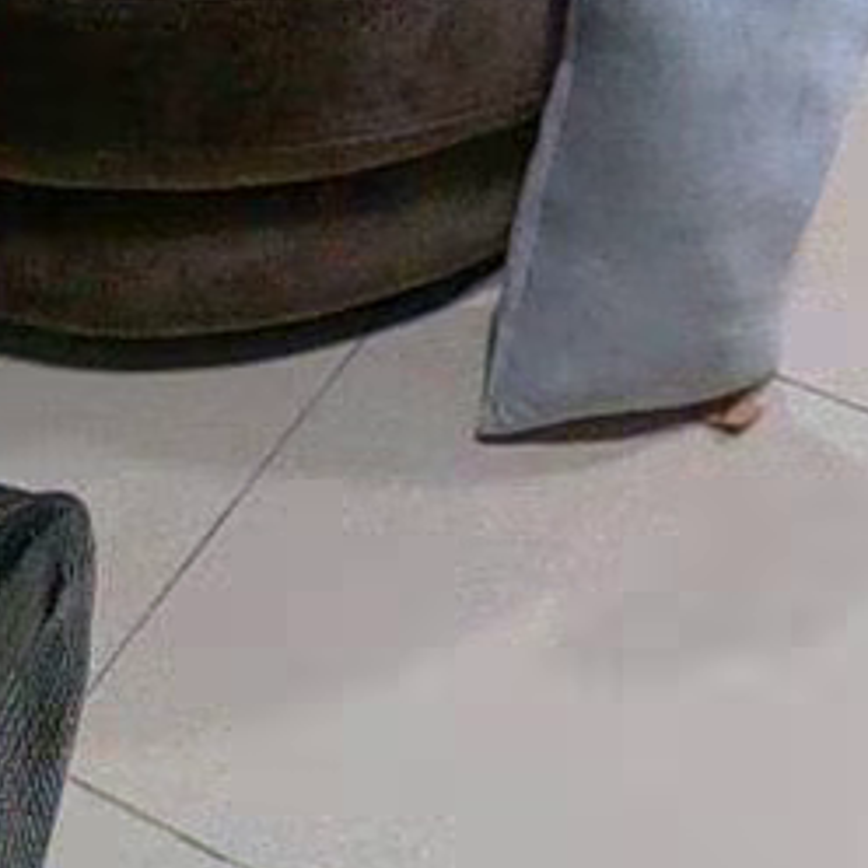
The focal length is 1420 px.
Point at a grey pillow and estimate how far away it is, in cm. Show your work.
Location: (729, 5)
Endpoints: (539, 136), (821, 187)
Apparent span = sqrt((821 - 539)**2 + (187 - 136)**2) = 287 px
Physical span ~ 19.8 cm
Depth = focal length * physical span / apparent span = 1420 * 19.8 / 287 = 98.0 cm
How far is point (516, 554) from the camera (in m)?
1.00
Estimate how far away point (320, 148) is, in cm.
94.5
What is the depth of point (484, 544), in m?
1.01
